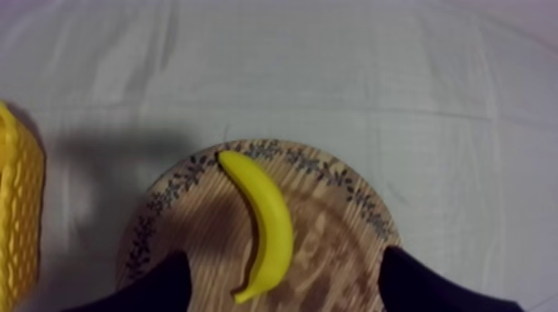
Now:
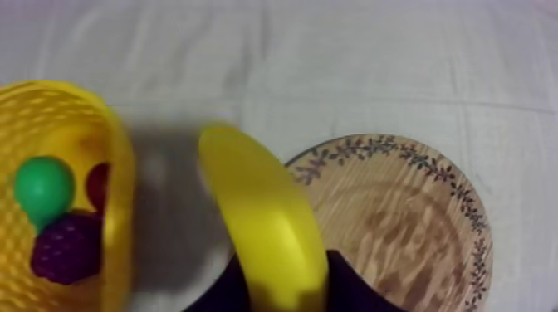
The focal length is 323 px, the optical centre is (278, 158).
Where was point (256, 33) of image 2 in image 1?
[161, 36]
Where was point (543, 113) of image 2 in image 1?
[476, 121]
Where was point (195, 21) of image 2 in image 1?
[106, 25]
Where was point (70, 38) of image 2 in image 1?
out of view
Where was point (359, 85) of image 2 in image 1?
[259, 88]
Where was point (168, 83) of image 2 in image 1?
[75, 86]
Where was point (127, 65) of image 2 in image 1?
[42, 68]
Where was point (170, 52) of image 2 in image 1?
[80, 56]
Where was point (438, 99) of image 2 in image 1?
[347, 104]
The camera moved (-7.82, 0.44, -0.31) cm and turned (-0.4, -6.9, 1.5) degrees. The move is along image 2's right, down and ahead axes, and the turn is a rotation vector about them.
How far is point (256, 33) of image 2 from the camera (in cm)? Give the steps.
In image 1: (161, 36)
Lens distortion: too large to triangulate
Depth ≈ 37.9 cm
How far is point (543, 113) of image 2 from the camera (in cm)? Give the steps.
In image 1: (476, 121)
Lens distortion: too large to triangulate
Depth ≈ 37.6 cm
